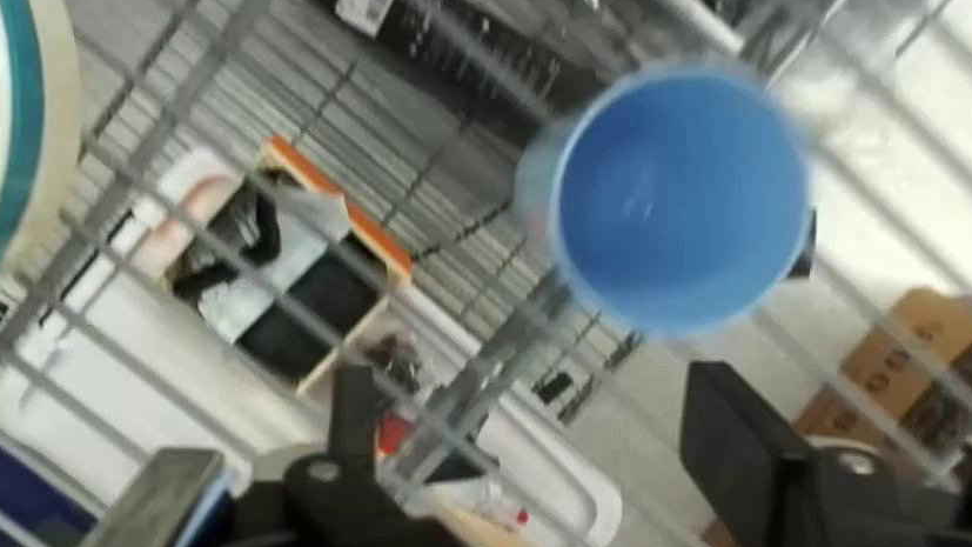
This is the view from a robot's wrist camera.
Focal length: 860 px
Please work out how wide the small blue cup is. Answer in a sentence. The breadth of the small blue cup is about 5.1cm.
